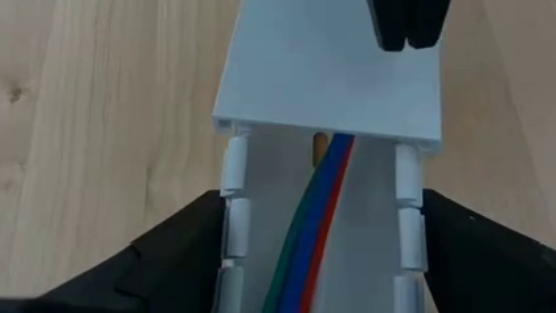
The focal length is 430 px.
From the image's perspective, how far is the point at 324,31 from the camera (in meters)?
0.105

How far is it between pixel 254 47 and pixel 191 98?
0.056m

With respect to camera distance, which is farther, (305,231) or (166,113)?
(166,113)

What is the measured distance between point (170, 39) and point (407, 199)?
0.111 metres

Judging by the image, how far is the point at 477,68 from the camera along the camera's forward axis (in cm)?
15.1

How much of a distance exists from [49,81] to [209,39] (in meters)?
0.061

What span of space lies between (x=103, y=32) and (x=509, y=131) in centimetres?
15.2

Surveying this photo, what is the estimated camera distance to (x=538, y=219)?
0.433ft

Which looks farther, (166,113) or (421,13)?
(166,113)

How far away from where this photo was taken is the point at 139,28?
0.164 m

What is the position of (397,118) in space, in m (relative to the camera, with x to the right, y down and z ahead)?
(0.027, -0.009, 0.097)

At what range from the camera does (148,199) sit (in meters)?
0.142

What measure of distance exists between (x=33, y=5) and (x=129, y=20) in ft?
0.137

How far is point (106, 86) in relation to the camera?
0.513 ft

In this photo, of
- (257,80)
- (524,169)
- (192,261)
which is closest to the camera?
(192,261)

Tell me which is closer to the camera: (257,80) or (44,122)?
(257,80)

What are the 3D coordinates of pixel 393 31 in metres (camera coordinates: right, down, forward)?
(0.023, -0.025, 0.083)

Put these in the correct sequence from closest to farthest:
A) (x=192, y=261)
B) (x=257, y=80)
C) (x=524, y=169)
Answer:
1. (x=192, y=261)
2. (x=257, y=80)
3. (x=524, y=169)

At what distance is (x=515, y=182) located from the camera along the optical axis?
0.447ft

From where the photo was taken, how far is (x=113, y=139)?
14.9 centimetres

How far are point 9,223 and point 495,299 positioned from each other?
0.142m

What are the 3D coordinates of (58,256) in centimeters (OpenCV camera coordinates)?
(-6.9, 3.1, 13.7)

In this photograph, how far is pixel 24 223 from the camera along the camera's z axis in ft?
0.464
